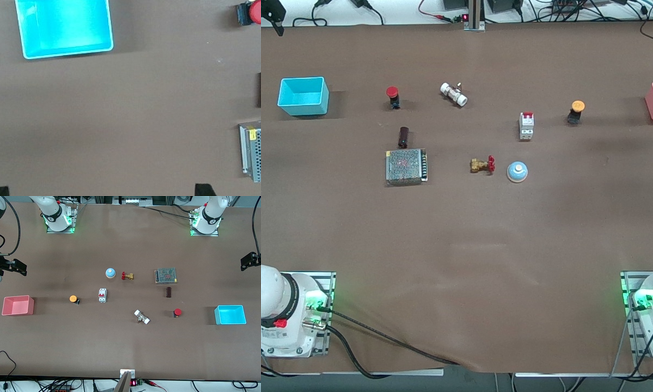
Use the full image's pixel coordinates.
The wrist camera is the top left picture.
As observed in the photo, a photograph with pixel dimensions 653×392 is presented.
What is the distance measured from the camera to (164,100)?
0.58 meters

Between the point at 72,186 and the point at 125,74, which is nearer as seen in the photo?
the point at 125,74

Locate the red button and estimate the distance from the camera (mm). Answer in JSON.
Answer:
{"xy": [260, 11], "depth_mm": 470}

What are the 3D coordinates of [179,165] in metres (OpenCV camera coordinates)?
(0.093, 0.127, 0.605)

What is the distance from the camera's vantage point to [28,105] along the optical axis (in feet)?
1.90

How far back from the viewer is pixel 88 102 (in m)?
0.58

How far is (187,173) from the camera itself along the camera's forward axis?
1.996 ft

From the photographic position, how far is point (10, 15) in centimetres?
54.3

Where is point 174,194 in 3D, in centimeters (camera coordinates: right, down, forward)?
(8.3, 18.4, 61.7)

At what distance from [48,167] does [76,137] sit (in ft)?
0.27

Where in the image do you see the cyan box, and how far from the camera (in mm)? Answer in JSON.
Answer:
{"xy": [64, 41], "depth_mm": 552}

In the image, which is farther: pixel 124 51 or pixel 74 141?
pixel 74 141

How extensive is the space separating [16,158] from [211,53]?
41.2cm

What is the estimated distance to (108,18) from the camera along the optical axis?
0.48m

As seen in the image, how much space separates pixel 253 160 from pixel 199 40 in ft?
0.76

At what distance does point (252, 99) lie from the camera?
577 millimetres

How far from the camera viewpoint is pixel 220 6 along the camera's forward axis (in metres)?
0.54

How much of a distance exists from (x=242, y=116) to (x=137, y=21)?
0.26 m
